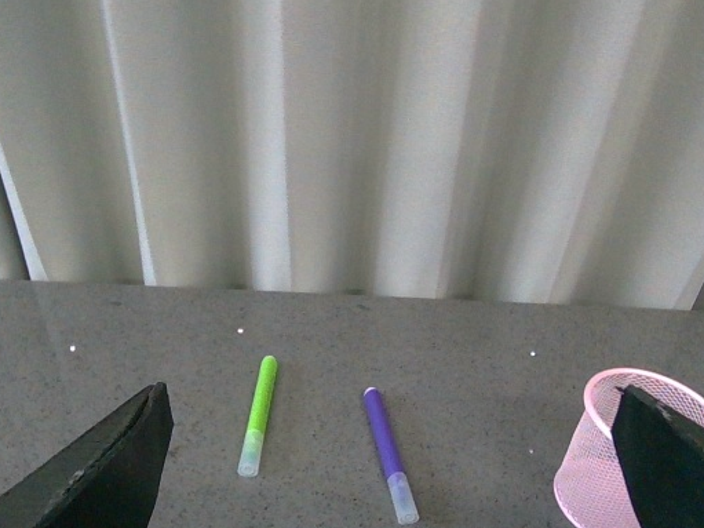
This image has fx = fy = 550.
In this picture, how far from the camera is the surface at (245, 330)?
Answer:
~58.7 centimetres.
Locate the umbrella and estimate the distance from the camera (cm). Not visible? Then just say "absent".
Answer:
absent
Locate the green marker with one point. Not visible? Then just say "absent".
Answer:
(258, 415)
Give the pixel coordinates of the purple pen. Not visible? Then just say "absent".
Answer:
(389, 454)
